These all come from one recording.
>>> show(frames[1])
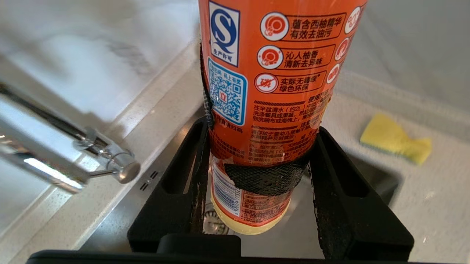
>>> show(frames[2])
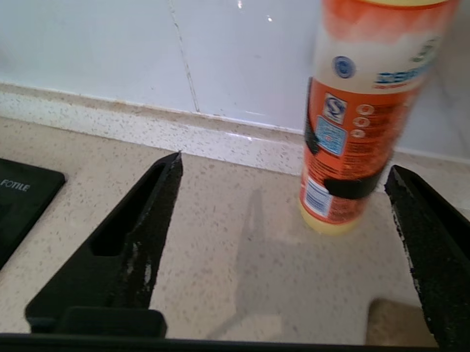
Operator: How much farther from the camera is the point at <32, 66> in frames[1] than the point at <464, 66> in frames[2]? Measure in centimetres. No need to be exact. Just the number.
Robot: 16
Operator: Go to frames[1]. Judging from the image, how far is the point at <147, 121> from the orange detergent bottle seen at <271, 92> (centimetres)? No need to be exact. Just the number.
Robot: 50
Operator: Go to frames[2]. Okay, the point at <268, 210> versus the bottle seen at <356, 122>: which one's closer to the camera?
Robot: bottle seen at <356, 122>
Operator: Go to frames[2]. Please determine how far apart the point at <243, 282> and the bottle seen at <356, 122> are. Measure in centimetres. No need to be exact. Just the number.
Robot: 15
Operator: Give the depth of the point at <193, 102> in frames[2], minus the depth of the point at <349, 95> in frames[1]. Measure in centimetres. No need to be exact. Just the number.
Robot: -17
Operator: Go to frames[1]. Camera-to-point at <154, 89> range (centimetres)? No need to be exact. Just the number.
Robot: 53
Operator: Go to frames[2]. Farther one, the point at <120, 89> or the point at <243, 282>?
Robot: point at <120, 89>
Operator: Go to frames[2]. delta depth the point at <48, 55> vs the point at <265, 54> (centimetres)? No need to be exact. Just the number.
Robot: 7
